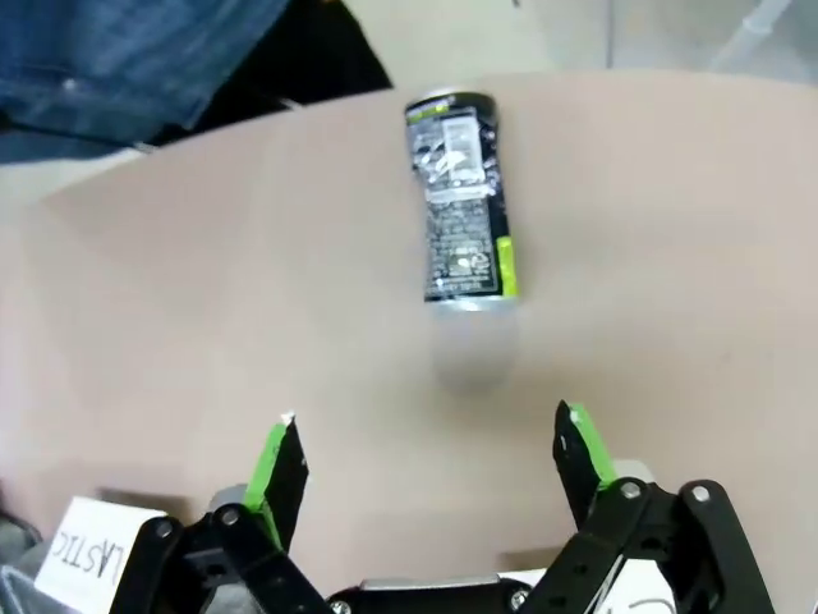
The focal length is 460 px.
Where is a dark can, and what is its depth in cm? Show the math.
Location: (453, 127)
Opposite edges: (426, 203), (503, 195)
Size in the image = sqrt((503 - 426)^2 + (203 - 195)^2) = 77 px
Physical size: about 3.8 cm
Depth = focal length * physical size / size in the image = 460 * 3.8 / 77 = 22.7 cm
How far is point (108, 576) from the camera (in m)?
0.209
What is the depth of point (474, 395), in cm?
24.0
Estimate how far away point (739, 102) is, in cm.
20.7
